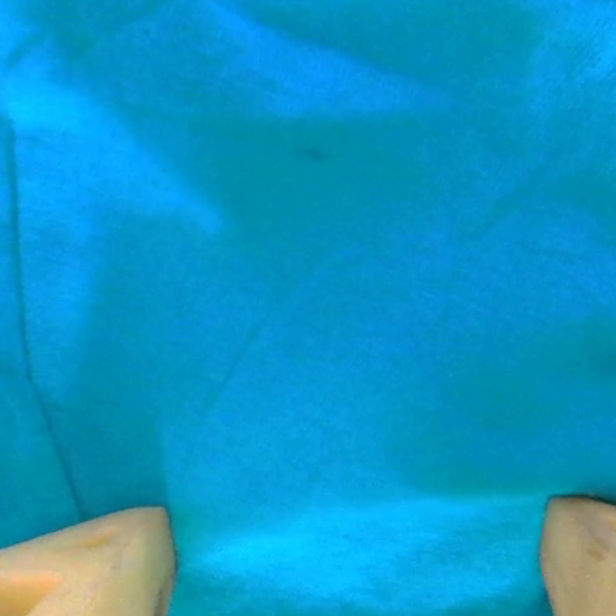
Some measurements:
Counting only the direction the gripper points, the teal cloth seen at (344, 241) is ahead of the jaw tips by 0.3in.
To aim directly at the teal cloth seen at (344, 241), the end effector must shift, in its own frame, up.
